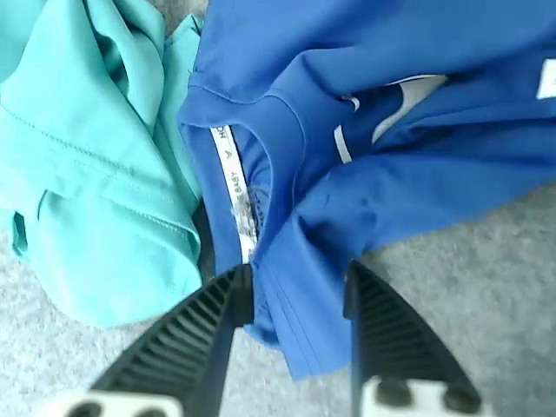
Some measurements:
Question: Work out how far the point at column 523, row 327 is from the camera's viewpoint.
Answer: ~215 millimeters

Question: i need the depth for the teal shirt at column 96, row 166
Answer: ~204 millimeters

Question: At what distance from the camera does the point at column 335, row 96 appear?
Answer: ~190 millimeters

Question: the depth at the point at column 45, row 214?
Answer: ~214 millimeters

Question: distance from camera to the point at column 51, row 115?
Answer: ~195 millimeters

